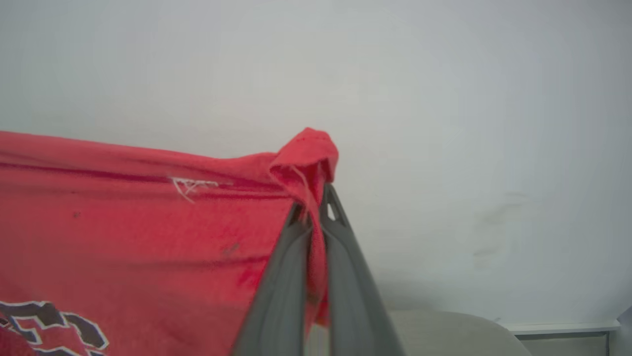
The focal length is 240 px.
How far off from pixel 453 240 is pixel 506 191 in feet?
0.42

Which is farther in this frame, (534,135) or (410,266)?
(410,266)

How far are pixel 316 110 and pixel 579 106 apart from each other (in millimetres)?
410

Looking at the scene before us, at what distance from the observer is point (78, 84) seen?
0.34 m

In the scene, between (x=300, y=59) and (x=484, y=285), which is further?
(x=484, y=285)

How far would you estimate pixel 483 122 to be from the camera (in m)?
0.36

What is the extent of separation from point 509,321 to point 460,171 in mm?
491

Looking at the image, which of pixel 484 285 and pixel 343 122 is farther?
pixel 484 285

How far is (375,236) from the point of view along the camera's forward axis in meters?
0.46

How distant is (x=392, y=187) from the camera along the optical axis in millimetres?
417

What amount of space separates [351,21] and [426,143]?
210 mm

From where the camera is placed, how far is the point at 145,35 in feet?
1.04

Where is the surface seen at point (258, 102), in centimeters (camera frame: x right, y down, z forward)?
(-8.3, -10.8, 35.6)

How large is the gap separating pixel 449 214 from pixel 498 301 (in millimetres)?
311

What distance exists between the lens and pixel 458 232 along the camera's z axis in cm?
45.8

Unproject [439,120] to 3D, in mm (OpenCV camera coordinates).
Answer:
(190, -84, 365)

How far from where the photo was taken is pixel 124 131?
373mm

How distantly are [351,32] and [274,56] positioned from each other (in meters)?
0.11

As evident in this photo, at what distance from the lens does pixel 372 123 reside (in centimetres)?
36.9

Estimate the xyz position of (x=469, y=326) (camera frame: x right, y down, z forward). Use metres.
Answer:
(0.258, 0.252, 0.389)

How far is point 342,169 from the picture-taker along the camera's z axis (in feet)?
1.32
